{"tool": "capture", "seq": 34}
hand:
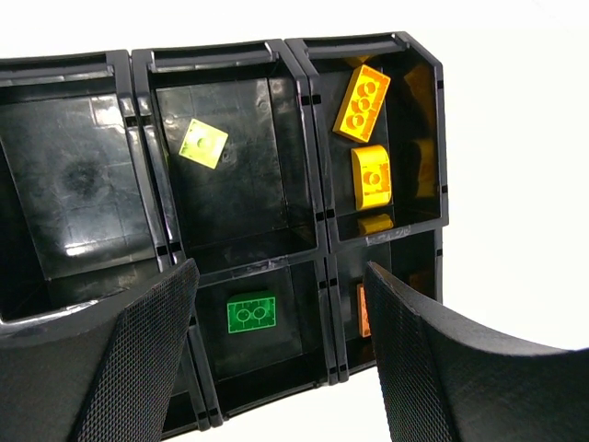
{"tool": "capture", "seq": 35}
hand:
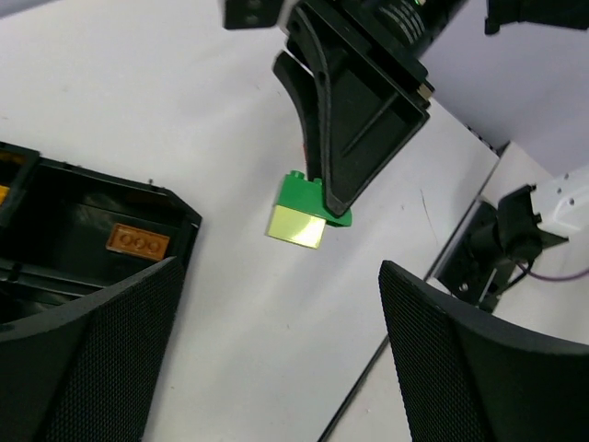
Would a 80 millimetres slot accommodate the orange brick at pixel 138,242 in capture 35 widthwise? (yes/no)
yes

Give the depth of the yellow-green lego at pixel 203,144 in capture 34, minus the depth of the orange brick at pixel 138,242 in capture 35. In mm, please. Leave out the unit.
-125

